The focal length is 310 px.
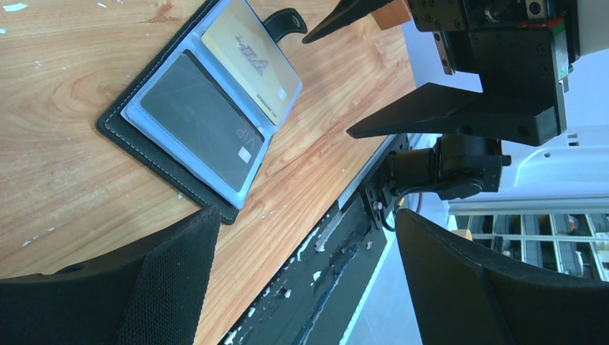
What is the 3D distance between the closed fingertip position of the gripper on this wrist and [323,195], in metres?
0.174

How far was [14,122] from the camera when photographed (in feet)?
0.436

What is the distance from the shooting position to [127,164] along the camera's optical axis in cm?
16.8

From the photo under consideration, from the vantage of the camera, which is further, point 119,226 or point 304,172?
point 304,172

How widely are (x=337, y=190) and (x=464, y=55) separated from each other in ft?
0.596

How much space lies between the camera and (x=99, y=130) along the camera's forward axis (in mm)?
157

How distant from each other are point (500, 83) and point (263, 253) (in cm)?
19.9

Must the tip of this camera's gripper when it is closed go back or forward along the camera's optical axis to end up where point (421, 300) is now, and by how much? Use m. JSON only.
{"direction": "back", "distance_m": 0.033}

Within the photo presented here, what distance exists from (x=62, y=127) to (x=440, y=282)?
17.6 centimetres

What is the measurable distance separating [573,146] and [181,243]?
405 millimetres

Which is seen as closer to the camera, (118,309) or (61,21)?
(118,309)

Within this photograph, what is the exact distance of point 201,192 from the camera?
0.648ft

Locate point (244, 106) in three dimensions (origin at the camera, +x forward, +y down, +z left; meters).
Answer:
(0.230, -0.051, 0.049)

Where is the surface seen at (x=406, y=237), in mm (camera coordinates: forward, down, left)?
(134, 27, -42)

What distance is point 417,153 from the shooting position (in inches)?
16.66

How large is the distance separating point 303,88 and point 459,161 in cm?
20.4

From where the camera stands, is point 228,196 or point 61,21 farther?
point 228,196

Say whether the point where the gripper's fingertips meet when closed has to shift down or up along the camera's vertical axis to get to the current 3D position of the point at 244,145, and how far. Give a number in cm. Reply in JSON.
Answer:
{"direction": "up", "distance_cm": 4.1}

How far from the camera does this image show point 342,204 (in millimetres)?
355

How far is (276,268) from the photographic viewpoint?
25.6 centimetres

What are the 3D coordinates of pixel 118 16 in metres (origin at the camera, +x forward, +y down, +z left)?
(0.171, -0.089, 0.107)

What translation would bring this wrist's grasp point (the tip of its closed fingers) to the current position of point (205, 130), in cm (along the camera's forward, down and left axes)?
(5.1, -4.8, 6.7)

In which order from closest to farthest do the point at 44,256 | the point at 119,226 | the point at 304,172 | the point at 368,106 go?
the point at 44,256, the point at 119,226, the point at 304,172, the point at 368,106

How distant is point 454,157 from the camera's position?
0.372 meters

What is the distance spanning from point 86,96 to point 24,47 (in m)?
0.029

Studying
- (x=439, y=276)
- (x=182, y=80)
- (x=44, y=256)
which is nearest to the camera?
(x=439, y=276)

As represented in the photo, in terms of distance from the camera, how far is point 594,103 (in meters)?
0.553
